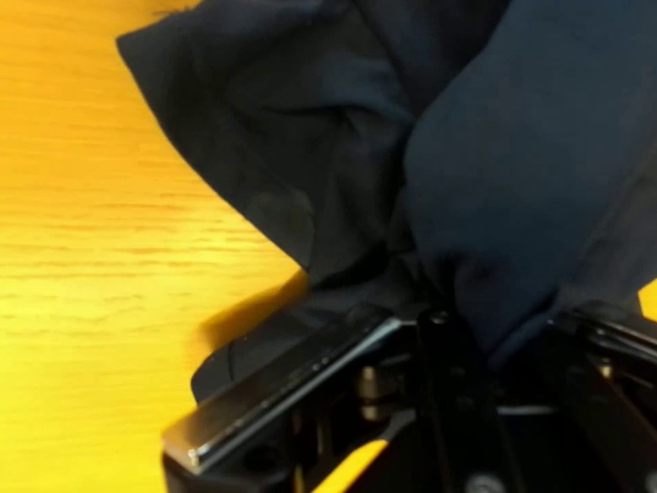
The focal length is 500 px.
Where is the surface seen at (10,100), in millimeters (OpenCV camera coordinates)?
(-90, -42, 151)

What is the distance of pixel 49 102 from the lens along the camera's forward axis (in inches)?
6.00

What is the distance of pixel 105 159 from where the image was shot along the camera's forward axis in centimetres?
16.1

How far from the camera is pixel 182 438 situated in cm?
9.0

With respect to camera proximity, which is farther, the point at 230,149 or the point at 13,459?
the point at 13,459

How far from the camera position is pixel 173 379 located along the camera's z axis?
0.201m

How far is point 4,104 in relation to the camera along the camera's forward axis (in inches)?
5.96

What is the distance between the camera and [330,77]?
0.502 feet

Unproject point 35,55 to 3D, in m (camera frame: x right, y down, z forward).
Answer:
(-0.081, -0.053, 0.147)

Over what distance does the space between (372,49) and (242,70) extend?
4.0 cm

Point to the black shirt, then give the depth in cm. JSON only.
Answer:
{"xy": [532, 150], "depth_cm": 13.8}

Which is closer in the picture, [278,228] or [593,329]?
[593,329]

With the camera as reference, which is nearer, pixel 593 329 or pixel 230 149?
pixel 593 329

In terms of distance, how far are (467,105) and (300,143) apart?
0.176 ft

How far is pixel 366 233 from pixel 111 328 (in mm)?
98

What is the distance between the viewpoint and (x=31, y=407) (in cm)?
19.8

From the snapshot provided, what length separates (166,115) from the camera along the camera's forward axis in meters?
0.153

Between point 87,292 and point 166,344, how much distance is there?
3.3cm
